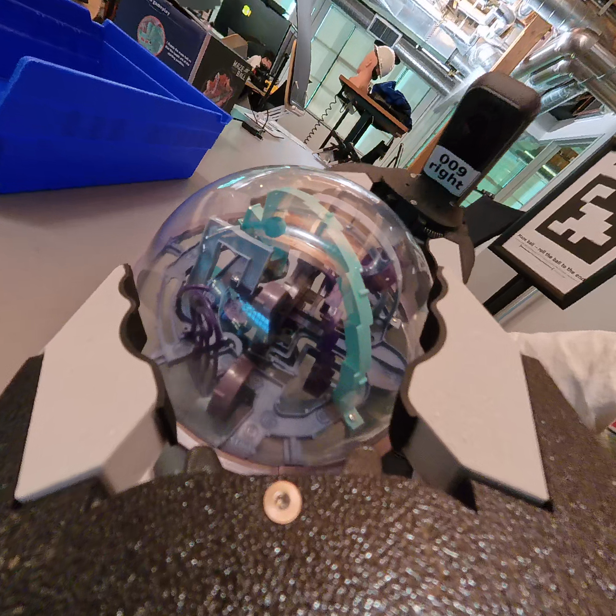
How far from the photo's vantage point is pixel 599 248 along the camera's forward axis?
0.642 m

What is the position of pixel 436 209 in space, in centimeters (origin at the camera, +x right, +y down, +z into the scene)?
(10.0, -7.9, 24.9)

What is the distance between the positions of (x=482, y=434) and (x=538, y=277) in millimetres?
800

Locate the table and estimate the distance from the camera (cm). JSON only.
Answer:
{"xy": [15, 239], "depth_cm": 19.0}

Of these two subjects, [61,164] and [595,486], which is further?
[61,164]

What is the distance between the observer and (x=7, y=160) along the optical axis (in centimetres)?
18.8

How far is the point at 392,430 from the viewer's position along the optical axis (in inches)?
3.20

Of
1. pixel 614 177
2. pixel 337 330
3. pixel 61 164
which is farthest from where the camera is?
pixel 614 177

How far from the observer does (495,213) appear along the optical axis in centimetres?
127.7

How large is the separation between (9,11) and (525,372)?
51.9 cm

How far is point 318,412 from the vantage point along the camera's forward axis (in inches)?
4.97

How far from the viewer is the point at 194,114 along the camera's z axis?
1.041 ft

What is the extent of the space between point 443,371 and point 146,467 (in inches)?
2.87

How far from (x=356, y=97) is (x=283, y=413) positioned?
322.0 cm

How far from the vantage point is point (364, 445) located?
0.131 metres

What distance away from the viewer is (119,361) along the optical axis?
7.8 cm

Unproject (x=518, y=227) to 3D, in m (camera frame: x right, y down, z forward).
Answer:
(0.510, -0.200, 0.791)

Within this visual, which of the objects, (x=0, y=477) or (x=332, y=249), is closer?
(x=0, y=477)
